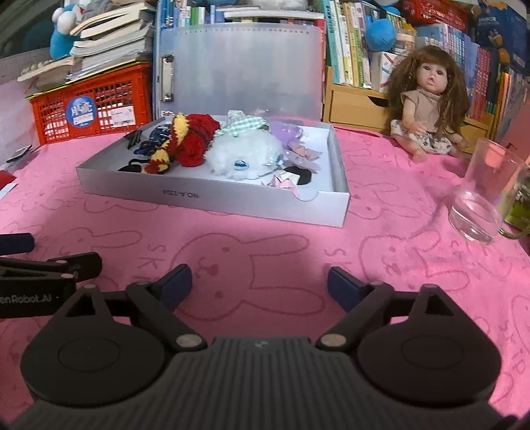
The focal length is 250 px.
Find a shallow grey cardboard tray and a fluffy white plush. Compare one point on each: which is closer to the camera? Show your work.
Shallow grey cardboard tray: pixel (100, 176), depth ≈ 23.1 cm
Fluffy white plush: pixel (249, 155), depth ≈ 25.7 cm
Comparison: 23.1 < 25.7
Closer to the camera: shallow grey cardboard tray
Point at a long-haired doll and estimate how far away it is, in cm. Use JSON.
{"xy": [427, 94], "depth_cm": 36.7}
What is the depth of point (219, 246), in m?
0.19
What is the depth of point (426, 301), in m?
0.07
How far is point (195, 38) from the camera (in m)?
0.39
